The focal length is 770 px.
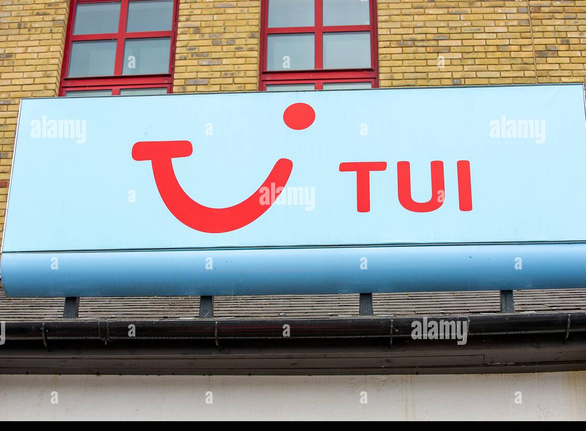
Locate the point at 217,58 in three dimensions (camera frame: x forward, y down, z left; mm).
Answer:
(8444, -1721, 824)

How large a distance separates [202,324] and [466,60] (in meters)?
4.22

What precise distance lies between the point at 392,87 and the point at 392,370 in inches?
98.1

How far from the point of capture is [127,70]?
8.71 meters

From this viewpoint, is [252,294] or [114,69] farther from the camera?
[114,69]

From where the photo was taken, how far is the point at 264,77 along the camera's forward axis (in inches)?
335

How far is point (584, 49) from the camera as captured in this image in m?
8.29

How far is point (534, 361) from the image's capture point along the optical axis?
6.34m

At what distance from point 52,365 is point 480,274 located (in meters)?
3.67

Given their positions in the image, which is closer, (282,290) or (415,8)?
(282,290)

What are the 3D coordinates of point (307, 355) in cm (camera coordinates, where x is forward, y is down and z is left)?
(626, 114, -12)

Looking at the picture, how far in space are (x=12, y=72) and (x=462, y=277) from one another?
5.51 meters

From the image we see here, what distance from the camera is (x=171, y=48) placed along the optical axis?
874cm

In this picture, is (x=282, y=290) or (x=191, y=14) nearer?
(x=282, y=290)

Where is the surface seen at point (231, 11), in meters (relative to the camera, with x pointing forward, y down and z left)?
(8.67, -2.29, 0.70)

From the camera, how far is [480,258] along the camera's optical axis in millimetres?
6119

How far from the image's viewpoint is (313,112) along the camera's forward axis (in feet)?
22.2

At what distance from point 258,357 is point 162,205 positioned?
4.94 ft

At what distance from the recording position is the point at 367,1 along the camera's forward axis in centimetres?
892

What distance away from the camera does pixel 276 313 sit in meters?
6.32

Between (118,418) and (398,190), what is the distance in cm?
305
